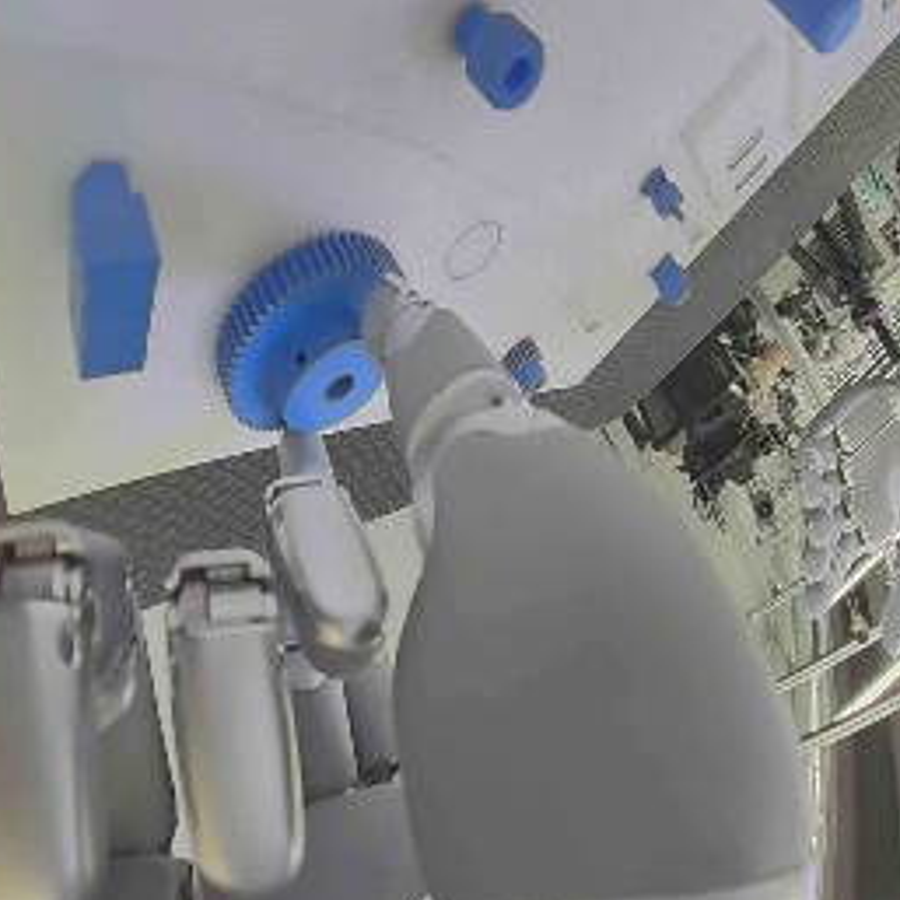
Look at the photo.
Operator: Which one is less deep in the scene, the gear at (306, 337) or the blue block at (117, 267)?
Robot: The blue block
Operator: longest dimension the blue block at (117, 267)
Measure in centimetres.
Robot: 3.2 centimetres
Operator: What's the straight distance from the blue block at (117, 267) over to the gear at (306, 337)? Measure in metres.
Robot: 0.065 metres
